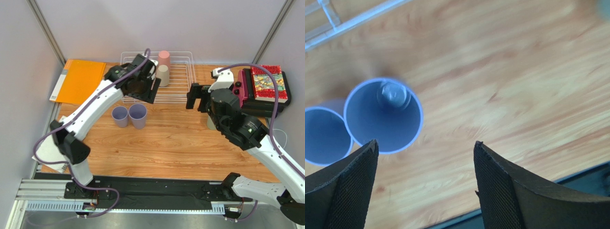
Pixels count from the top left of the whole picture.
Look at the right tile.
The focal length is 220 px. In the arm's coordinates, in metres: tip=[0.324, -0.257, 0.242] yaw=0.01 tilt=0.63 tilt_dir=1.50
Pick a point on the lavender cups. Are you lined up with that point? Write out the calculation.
Lavender cups: at (382, 114)
Spot straight below the gripper: (421, 111)
Offset right in the image: about -0.058 m
Offset up in the image: about -0.030 m
Image right, in the arm's axes = (cos(yaw), sin(yaw)) = (cos(0.01), sin(0.01)) = (1.000, 0.010)
Image up, in the arm's axes = (-sin(yaw), cos(yaw)) = (-0.010, 1.000)
Move = offset right * image right + offset up * image up = -0.058 * (1.000, 0.010) + (-0.030) * (-0.010, 1.000) = (-0.058, -0.031) m
Goal = tip + move = (0.324, -0.257) + (-0.058, -0.031) = (0.266, -0.288) m
Distance to move = sqrt((-0.058)^2 + (-0.031)^2) = 0.066 m
Lined up (within 0.02 m)? 0.066 >= 0.02, so no
